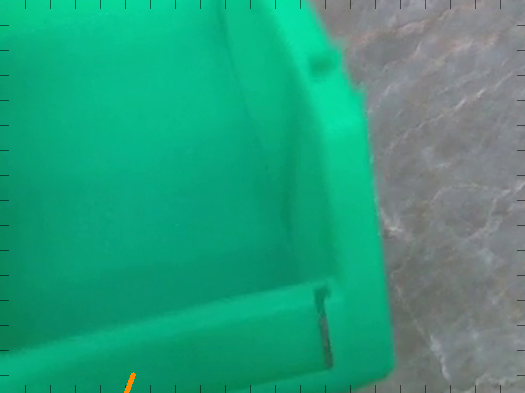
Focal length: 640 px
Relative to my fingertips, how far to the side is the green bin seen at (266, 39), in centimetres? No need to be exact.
1 cm right or so.
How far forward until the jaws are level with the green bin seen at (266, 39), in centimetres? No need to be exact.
Around 9 cm forward.
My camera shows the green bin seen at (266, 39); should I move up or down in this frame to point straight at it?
It has to go up to point at the green bin seen at (266, 39).
